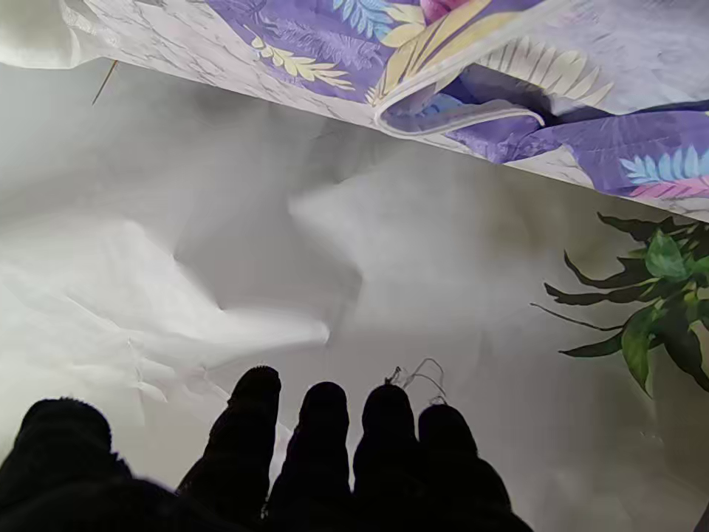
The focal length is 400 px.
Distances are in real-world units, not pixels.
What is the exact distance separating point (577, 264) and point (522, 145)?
0.428 metres

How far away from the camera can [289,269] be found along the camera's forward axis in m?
0.741

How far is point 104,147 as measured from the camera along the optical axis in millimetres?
668

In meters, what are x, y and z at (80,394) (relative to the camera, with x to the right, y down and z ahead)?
(-0.553, 0.259, 0.740)

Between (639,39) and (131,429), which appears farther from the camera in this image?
(131,429)

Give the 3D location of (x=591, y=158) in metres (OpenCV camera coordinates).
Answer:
(0.159, -0.072, 0.300)

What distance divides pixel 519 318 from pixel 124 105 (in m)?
0.772

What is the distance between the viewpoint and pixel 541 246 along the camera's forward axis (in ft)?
2.303

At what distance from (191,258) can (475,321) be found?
507 mm

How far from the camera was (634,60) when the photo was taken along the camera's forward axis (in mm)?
218

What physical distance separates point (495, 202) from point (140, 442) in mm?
794

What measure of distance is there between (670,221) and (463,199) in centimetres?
28.5

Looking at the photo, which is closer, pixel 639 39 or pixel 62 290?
pixel 639 39

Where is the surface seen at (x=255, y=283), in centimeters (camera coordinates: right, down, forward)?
(-18.3, 3.2, 72.7)

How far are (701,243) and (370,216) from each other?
0.478 meters

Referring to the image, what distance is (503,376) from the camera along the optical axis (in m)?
0.703

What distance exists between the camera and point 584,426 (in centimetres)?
67.1

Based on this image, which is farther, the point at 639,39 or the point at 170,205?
the point at 170,205

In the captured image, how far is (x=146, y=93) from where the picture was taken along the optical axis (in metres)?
0.670

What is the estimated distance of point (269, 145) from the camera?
70.7cm

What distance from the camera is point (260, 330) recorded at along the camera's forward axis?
0.741 meters
